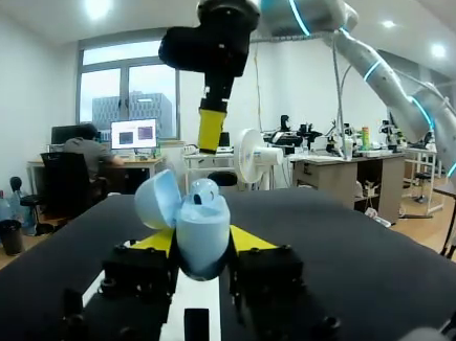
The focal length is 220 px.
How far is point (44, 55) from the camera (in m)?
2.22
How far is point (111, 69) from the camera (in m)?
2.92
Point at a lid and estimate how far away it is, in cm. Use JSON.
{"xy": [157, 195], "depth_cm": 10.1}
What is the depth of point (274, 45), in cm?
269.9
